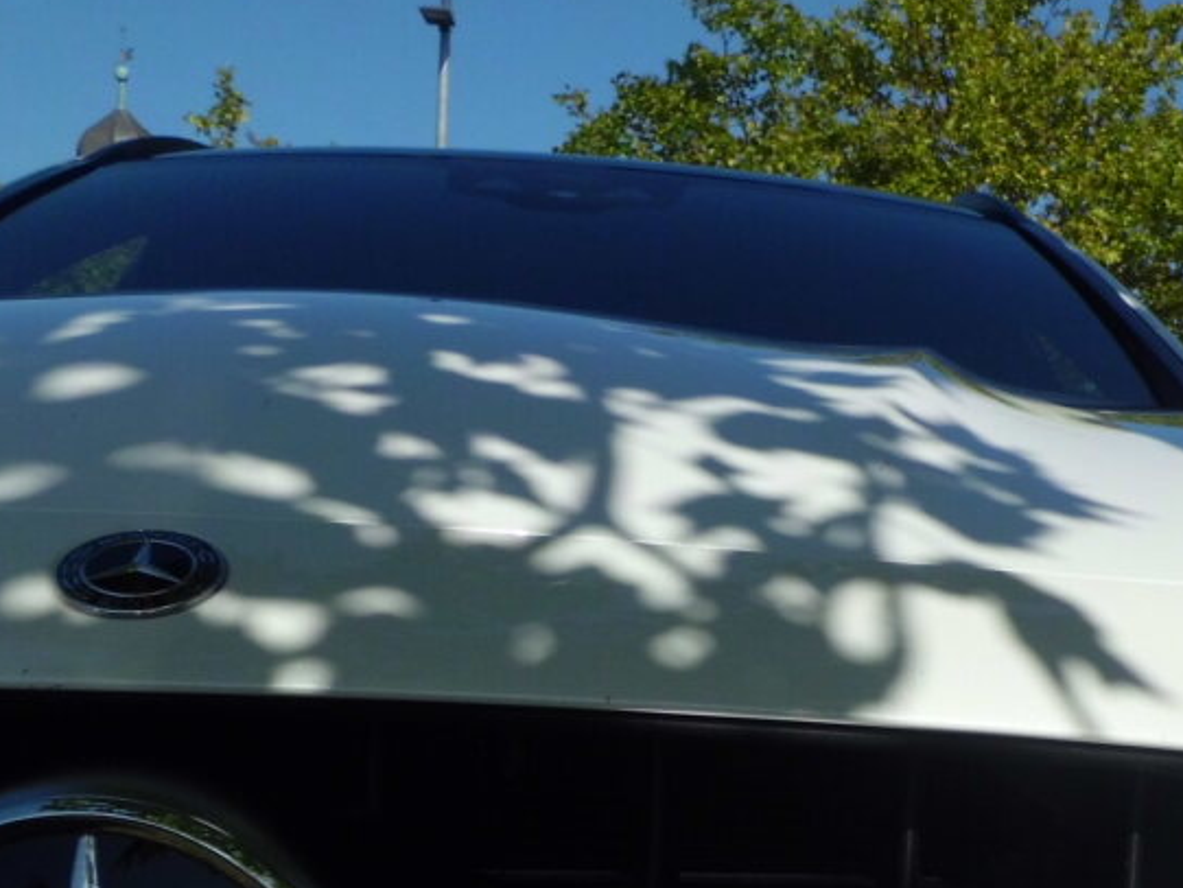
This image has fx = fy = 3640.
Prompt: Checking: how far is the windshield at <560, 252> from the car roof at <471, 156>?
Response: My estimate is 0.44 m.

